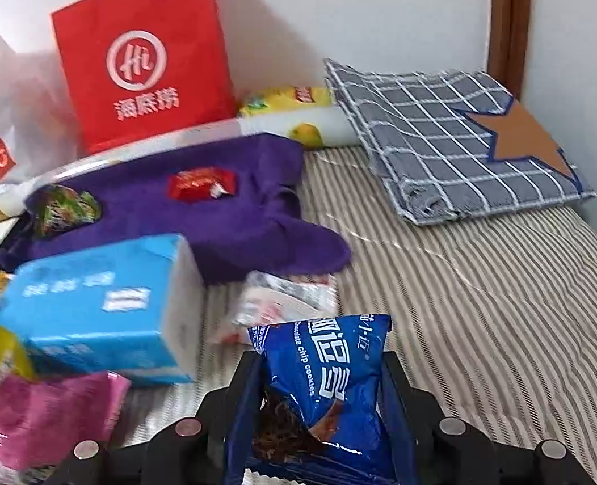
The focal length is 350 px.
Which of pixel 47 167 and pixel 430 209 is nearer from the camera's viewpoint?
pixel 430 209

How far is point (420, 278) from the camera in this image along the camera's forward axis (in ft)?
0.801

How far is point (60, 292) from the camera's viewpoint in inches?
7.06

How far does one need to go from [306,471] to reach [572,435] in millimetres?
166

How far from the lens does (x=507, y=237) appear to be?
0.272 metres

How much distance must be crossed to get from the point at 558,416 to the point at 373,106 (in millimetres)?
333

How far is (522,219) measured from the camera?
29.5cm

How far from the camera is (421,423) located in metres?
0.074

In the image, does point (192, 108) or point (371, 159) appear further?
point (192, 108)

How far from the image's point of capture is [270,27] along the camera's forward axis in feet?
1.531

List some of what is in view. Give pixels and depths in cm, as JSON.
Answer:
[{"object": "red bag", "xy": [143, 54], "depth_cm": 37.3}, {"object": "blue tissue pack", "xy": [98, 310], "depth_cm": 16.8}, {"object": "checked cloth", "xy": [455, 139], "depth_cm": 36.1}, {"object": "striped bed", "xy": [524, 310], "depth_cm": 20.9}]

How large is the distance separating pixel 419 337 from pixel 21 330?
25.1 centimetres

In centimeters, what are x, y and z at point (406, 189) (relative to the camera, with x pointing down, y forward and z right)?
(-4.7, 28.7, 9.1)

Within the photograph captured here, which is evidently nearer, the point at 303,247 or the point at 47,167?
the point at 303,247

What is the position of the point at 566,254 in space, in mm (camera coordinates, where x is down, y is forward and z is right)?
(6, 249, 240)

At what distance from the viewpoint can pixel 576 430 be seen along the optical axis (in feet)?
0.435

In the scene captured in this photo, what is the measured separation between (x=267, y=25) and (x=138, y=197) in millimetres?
325

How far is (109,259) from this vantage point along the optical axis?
7.84 inches
